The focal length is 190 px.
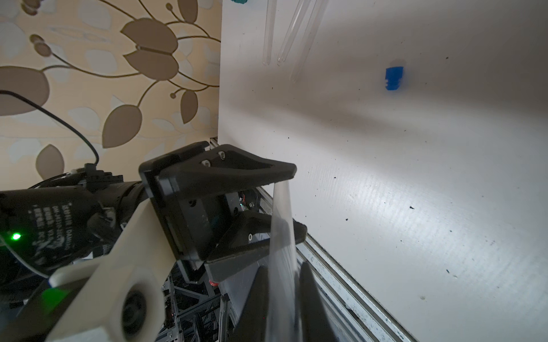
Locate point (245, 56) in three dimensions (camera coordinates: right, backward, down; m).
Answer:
(-0.077, -0.456, -0.247)

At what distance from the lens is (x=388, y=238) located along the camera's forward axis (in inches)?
8.94

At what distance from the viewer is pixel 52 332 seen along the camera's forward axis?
0.071 meters

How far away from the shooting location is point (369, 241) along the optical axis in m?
0.247

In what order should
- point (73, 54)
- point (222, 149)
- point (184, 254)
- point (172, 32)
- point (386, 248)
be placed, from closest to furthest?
1. point (184, 254)
2. point (222, 149)
3. point (386, 248)
4. point (73, 54)
5. point (172, 32)

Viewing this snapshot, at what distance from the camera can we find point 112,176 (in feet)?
0.668

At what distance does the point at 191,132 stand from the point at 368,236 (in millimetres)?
684

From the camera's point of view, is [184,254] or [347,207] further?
[347,207]

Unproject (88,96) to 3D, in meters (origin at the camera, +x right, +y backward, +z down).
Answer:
(-0.529, -0.532, -0.184)

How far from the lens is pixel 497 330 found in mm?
162

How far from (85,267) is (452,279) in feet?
0.922

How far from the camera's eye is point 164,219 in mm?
144

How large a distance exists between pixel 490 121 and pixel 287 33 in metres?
0.299

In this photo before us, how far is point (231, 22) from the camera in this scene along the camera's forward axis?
1.631 feet

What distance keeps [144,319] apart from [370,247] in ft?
0.789

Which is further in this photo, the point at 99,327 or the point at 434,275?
the point at 434,275

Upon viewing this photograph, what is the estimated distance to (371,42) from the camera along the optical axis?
0.224m
